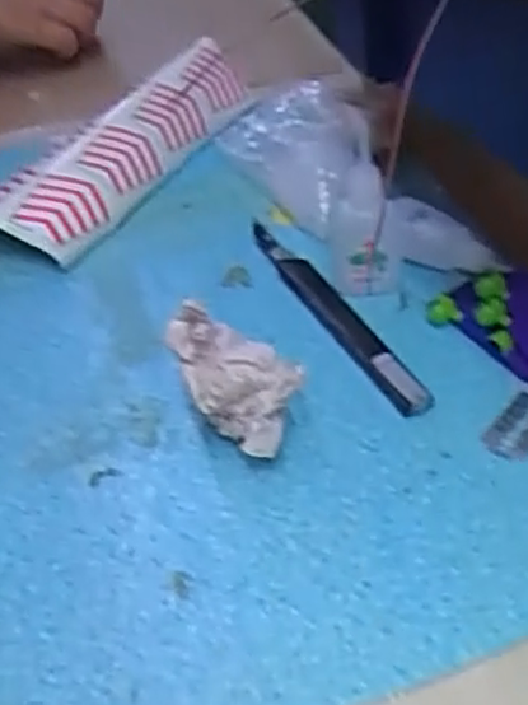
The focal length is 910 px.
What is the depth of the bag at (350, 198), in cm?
52.0
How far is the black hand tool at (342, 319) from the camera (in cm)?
45.5
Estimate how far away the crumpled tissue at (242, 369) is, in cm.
37.2
